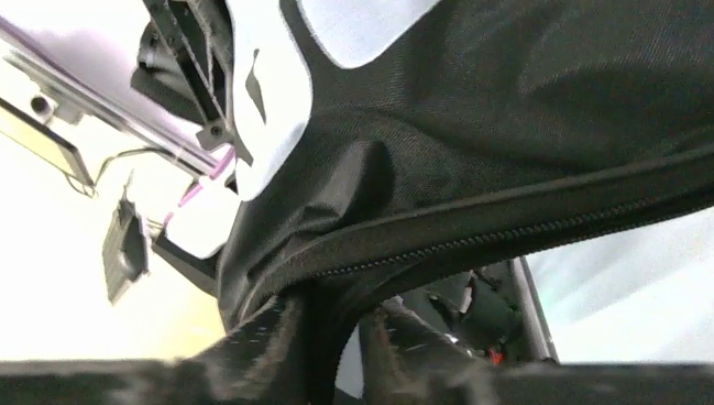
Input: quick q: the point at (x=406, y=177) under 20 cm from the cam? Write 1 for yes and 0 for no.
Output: 1
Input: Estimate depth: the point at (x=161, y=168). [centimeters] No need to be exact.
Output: Approximately 74 cm.
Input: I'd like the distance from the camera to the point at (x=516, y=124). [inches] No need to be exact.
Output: Approximately 4 in.
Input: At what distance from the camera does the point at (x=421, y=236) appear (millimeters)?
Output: Approximately 109 mm.
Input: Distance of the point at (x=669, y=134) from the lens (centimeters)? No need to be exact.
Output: Approximately 10 cm.
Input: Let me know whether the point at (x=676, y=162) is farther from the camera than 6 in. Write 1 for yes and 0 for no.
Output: 0
